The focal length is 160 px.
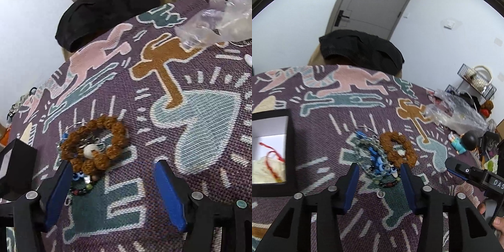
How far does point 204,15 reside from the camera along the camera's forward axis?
0.208 metres

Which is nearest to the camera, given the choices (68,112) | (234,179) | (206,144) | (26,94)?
(234,179)

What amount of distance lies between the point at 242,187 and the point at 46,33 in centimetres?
183.3

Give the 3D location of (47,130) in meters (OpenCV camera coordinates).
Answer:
(-0.185, 0.011, 0.352)

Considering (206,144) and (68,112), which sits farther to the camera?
(68,112)

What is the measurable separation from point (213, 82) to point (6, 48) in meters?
1.997

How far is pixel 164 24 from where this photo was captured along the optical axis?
0.322 metres

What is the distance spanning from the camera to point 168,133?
0.182 m

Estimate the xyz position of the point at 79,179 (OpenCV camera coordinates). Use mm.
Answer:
(-62, 73, 207)

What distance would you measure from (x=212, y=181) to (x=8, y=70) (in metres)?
2.148

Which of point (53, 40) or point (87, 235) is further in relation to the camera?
point (53, 40)

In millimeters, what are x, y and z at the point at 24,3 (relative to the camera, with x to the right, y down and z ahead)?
(-964, -1208, 1029)

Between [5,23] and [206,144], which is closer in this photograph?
[206,144]

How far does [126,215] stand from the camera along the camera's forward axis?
0.153 m

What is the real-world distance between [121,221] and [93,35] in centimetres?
60.8

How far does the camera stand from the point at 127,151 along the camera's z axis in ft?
0.653

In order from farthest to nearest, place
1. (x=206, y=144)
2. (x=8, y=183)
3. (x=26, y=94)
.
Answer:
(x=26, y=94) > (x=8, y=183) > (x=206, y=144)

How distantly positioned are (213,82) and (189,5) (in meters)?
0.268

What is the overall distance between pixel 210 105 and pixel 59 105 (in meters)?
0.338

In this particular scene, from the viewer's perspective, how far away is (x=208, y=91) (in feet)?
0.581

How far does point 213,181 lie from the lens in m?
0.128

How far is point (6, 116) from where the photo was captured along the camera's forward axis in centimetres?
200.4

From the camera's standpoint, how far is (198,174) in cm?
13.8
